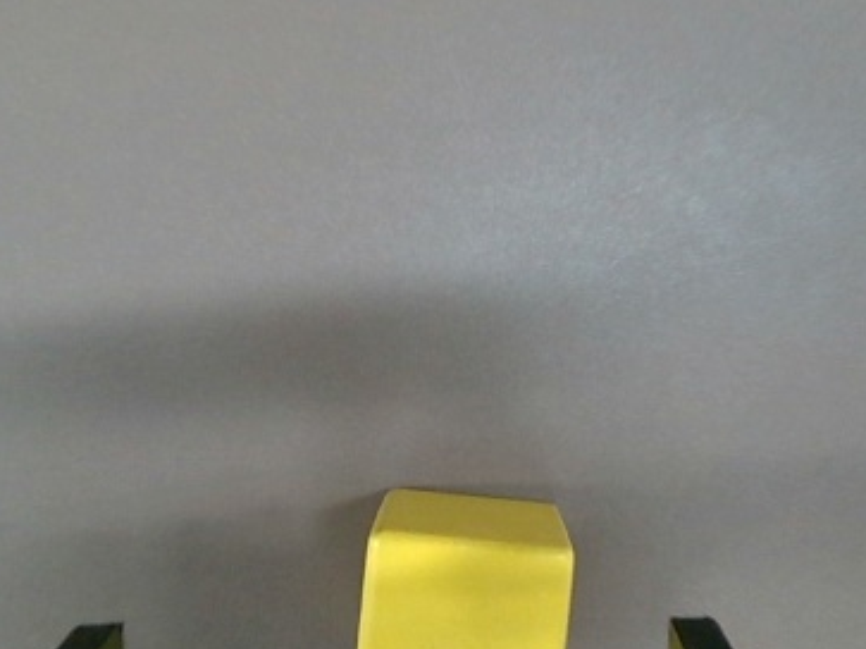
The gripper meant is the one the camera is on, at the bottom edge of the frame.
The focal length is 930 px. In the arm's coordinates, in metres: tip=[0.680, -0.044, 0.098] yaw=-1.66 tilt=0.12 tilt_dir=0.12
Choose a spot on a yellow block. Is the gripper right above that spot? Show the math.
Yellow block: pixel (466, 578)
Going straight down, the gripper lands at: (418, 549)
Gap right in the image ≈ 0.012 m
Gap up in the image ≈ -0.007 m
Image right, in the arm's axes = (cos(yaw), sin(yaw)) = (cos(-1.66), sin(-1.66)) = (-0.089, -0.996)
Image up, in the arm's axes = (-sin(yaw), cos(yaw)) = (0.996, -0.089)
Move = gap right × image right + gap up × image up = 0.012 × (-0.089, -0.996) + (-0.007) × (0.996, -0.089) = (-0.008, -0.011) m
New position = tip + move = (0.680, -0.044) + (-0.008, -0.011) = (0.672, -0.055) m
Distance to move = √((-0.008)² + (-0.011)²) = 0.014 m
Lined up (within 0.02 m)? 0.014 < 0.02, so yes
